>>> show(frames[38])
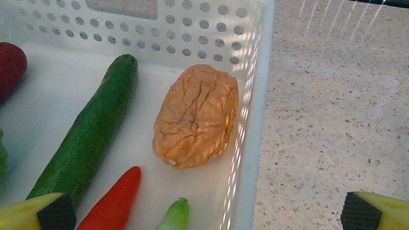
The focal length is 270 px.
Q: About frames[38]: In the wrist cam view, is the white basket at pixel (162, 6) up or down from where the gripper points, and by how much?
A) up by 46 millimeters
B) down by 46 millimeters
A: A) up by 46 millimeters
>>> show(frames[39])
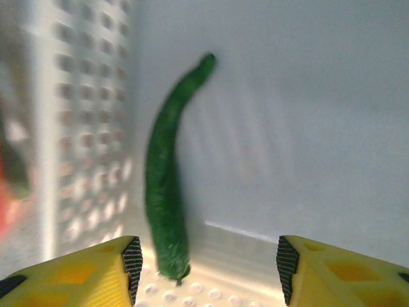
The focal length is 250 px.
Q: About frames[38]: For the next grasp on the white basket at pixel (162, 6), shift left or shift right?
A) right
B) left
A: B) left
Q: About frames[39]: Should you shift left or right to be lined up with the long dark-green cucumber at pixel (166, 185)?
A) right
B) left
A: B) left
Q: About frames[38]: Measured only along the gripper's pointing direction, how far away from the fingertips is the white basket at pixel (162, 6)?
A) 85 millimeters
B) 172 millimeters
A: B) 172 millimeters
